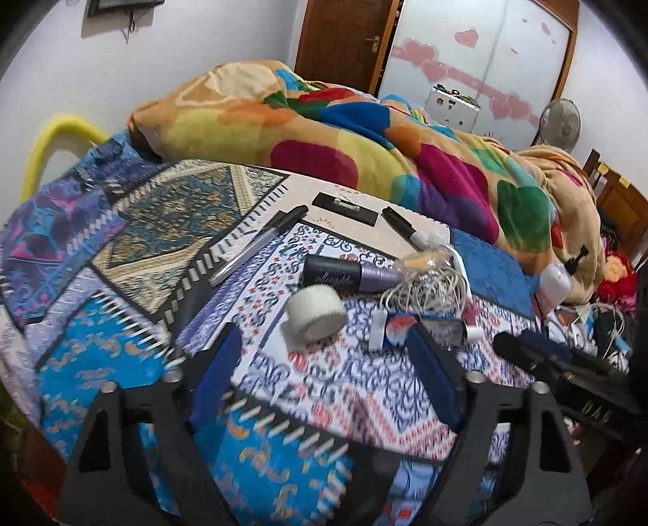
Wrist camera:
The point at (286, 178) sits 30.3 cm from the camera.
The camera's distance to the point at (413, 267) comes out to 19.3 cm.
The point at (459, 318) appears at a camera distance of 17.5 cm.
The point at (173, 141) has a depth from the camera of 35.7 cm.
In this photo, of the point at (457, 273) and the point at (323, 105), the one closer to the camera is the point at (457, 273).
